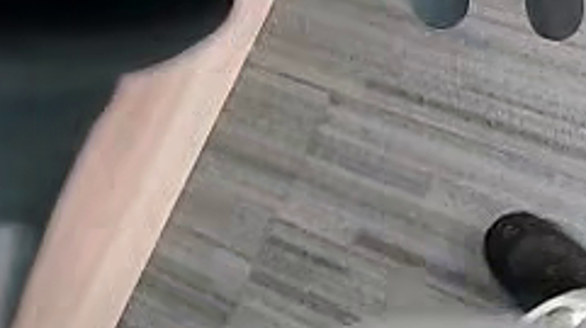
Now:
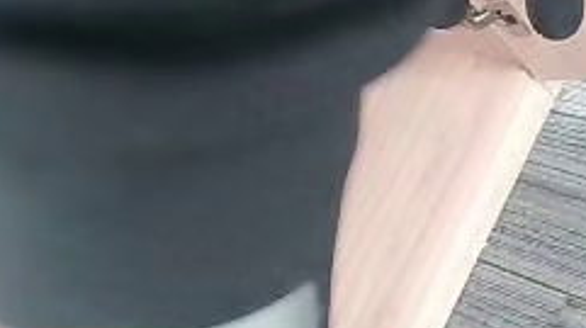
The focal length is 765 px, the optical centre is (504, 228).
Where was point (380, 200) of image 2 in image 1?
out of view
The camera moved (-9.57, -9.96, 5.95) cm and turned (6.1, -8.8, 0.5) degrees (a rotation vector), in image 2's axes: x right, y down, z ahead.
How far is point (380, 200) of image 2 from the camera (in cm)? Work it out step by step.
In image 1: out of view, so can't triangulate
Depth by eye ≈ 65.3 cm
